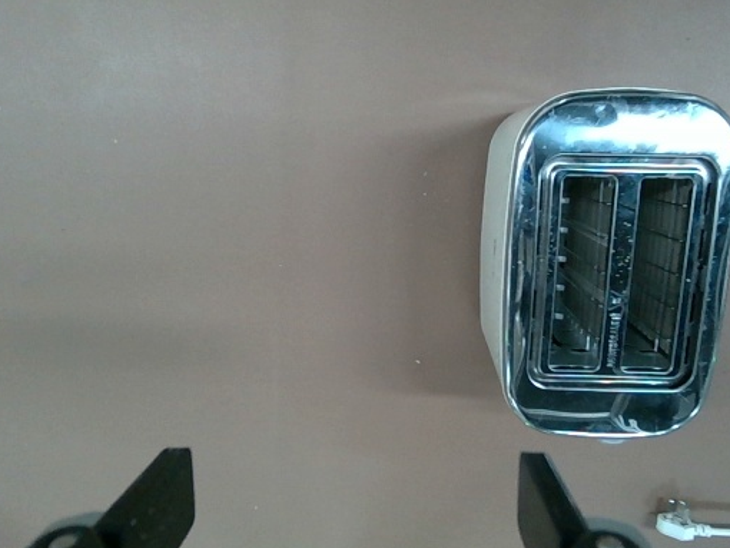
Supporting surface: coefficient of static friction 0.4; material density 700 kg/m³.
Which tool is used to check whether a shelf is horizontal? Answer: A spirit level is used to check whether a shelf is horizontal.
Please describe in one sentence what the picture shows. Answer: The picture shows a two-slot toaster with a shiny metal top and a cream side on a plain brownish-grey surface, with a white plug at the lower right and two black gripper fingers at the bottom edge.
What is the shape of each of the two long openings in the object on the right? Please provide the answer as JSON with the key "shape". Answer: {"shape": "rectangular"}
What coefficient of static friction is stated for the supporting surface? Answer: The stated coefficient of static friction for the supporting surface is 0.4.
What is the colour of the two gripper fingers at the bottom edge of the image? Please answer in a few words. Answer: Black
What distance is the surface at (513, 374) from the camera at? I need it in cm. Answer: 39.6 cm
